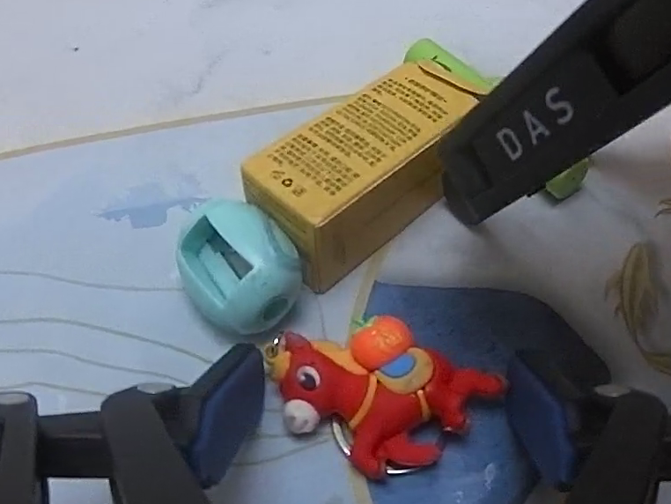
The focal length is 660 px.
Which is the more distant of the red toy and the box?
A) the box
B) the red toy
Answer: A
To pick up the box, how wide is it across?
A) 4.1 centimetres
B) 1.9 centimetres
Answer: A
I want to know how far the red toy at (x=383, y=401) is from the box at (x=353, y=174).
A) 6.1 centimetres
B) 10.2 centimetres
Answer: A
